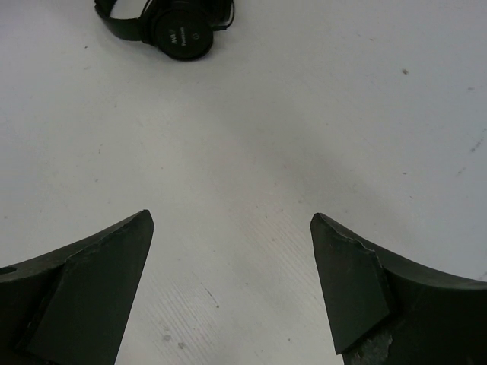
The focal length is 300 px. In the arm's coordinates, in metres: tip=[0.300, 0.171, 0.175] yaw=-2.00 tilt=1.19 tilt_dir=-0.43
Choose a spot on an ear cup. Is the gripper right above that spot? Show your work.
Ear cup: at (183, 34)
Going straight down, the gripper lands at: (240, 250)
Error right in the image ≈ -0.062 m
Error up in the image ≈ 0.229 m
Image right, in the arm's axes = (cos(yaw), sin(yaw)) = (cos(-2.00), sin(-2.00)) = (-0.416, -0.909)
Image up, in the arm's axes = (-sin(yaw), cos(yaw)) = (0.909, -0.416)
Move = error right × image right + error up × image up = -0.062 × (-0.416, -0.909) + 0.229 × (0.909, -0.416) = (0.234, -0.039) m
New position = tip + move = (0.300, 0.171) + (0.234, -0.039) = (0.534, 0.132) m
Length of the move = √(0.234² + (-0.039)²) = 0.237 m
Lined up (within 0.02 m)? 0.237 ≥ 0.02, so no
